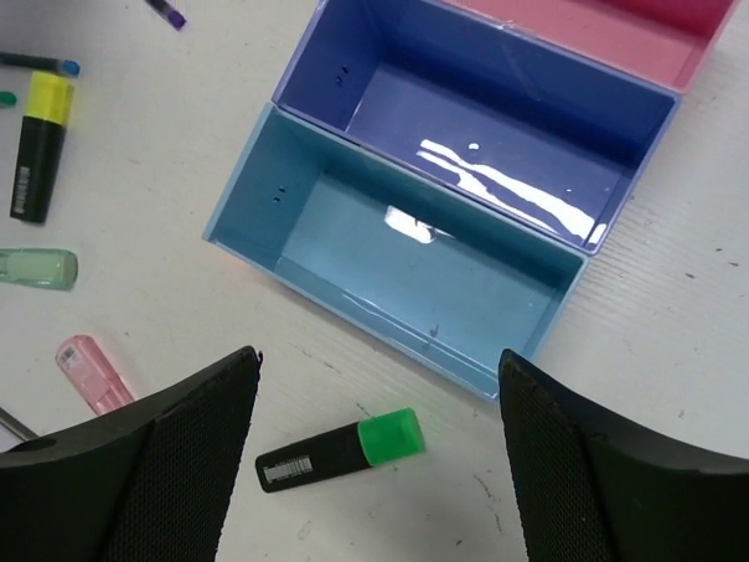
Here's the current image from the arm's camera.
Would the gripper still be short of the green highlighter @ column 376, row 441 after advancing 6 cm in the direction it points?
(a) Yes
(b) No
b
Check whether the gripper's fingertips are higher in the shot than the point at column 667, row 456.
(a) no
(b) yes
b
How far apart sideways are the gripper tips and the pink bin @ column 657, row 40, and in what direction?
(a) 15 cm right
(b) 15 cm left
a
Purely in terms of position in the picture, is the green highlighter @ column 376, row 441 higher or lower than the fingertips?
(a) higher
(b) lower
b
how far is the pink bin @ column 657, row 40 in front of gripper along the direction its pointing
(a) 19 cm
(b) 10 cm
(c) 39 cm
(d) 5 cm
a
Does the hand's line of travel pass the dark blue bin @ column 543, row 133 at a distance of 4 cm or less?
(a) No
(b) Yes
a
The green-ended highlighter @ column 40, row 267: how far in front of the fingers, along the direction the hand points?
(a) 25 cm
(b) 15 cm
b
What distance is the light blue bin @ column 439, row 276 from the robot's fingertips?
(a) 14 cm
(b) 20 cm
a
